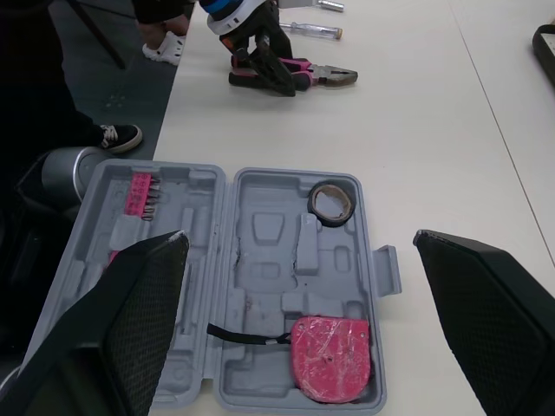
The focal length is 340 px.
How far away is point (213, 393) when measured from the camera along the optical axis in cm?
22.8

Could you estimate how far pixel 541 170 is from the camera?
380mm

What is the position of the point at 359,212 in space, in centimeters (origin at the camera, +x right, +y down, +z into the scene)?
(7.4, 0.2, 30.9)

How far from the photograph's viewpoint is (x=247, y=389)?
235 millimetres

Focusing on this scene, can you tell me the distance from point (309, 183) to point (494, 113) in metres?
0.28

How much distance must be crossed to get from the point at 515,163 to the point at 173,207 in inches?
14.77

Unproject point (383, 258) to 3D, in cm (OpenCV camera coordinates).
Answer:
(8.7, 3.9, 27.8)

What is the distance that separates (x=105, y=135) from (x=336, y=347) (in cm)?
111.7

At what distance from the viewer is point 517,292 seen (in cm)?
6.3

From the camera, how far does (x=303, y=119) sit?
387mm

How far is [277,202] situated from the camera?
12.47 inches

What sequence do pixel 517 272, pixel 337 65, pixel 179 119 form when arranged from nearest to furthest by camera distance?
pixel 517 272 → pixel 179 119 → pixel 337 65

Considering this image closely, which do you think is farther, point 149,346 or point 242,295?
point 242,295

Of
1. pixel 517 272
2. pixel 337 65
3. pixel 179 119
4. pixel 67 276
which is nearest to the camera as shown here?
pixel 517 272

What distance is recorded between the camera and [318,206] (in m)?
0.31

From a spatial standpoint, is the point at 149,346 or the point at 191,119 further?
the point at 191,119

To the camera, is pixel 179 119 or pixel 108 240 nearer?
pixel 108 240

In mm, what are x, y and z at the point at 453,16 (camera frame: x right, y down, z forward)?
(275, -304, 523)

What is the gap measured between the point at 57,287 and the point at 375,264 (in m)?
0.24

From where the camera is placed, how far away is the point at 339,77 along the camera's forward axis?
1.316 ft

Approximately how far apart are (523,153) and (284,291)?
1.085 ft

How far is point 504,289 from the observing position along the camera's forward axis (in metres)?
0.06

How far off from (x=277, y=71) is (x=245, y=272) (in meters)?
0.21
